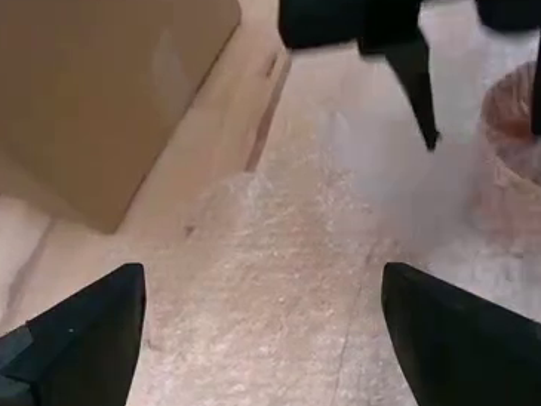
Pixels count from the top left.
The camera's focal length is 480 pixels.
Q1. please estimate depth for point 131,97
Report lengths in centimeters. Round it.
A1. ~37 centimetres

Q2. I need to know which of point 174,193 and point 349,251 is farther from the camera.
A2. point 174,193

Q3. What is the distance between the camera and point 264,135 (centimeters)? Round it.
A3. ~41 centimetres

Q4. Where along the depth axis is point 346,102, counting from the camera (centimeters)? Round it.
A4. ~40 centimetres

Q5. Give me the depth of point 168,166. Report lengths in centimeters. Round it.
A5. ~41 centimetres

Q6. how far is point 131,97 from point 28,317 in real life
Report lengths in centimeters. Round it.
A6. ~20 centimetres

